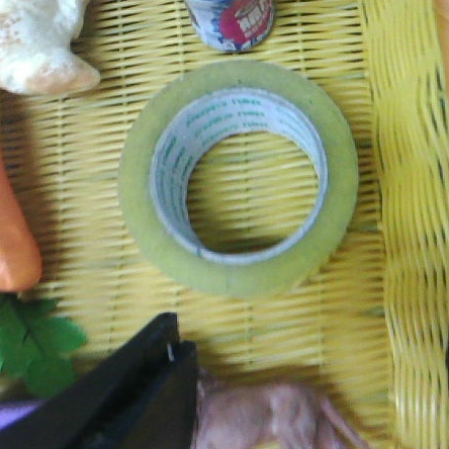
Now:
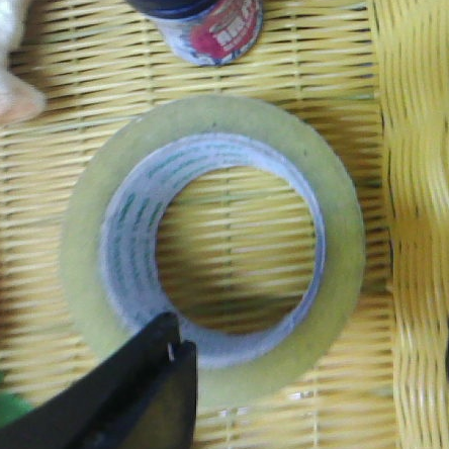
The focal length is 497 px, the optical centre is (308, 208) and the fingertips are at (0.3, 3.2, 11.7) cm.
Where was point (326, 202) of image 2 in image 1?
[327, 139]
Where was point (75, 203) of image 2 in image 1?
[130, 141]
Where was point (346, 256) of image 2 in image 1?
[343, 179]
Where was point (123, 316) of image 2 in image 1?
[168, 226]
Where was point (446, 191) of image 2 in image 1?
[421, 131]
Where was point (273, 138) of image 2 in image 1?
[285, 91]
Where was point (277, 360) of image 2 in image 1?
[289, 258]
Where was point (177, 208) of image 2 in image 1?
[204, 166]
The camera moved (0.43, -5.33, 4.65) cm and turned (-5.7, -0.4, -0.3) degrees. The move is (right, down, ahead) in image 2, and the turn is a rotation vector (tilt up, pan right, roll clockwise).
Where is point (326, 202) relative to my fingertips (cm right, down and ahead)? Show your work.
Same point in image 1: (327, 139)
Lens distortion: small
Corrected for the turn = (327, 139) rotated by (5.7, 0.4, 0.3) degrees = (331, 88)
Parallax in y = 88 - 202 = -114 px
Pixels from centre = 88 - 208 = -120 px
Depth = (focal length · move down - pixels from centre · move ahead) / parallax = (497 · (-5.33) - (-120) · 4.65) / (-114) = (-2649.01 - (-558)) / (-114) = -2091.01 / (-114) = 18.3 cm
Right of the camera = (x - centre x) · depth / focal length = (326 - 308) · 18.3 / 497 = 0.7 cm
Down from the camera = (y - centre y) · depth / focal length = (202 - 208) · 18.3 / 497 = -0.2 cm
Offset = (right, down, depth) - fingertips = (0.7, -0.2, 18.3) - (0.3, 3.2, 11.7) = (0.4, -3.4, 6.6) cm
Would closing now pinch that exact spot? no
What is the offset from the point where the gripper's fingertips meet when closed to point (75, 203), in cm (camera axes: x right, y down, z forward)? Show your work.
Same point in image 1: (130, 141)
Lens distortion: small
Corrected for the turn = (130, 141) rotated by (5.7, 0.4, 0.3) degrees = (131, 89)
Parallax in y = 89 - 203 = -114 px
Pixels from centre = 89 - 208 = -119 px
Depth = (focal length · move down - pixels from centre · move ahead) / parallax = (497 · (-5.33) - (-119) · 4.65) / (-114) = (-2649.01 - (-553.35)) / (-114) = -2095.66 / (-114) = 18.4 cm
Right of the camera = (x - centre x) · depth / focal length = (75 - 308) · 18.4 / 497 = -8.6 cm
Down from the camera = (y - centre y) · depth / focal length = (203 - 208) · 18.4 / 497 = -0.2 cm
Offset = (right, down, depth) - fingertips = (-8.6, -0.2, 18.4) - (0.3, 3.2, 11.7) = (-8.9, -3.4, 6.7) cm
Would closing now pinch that exact spot? no
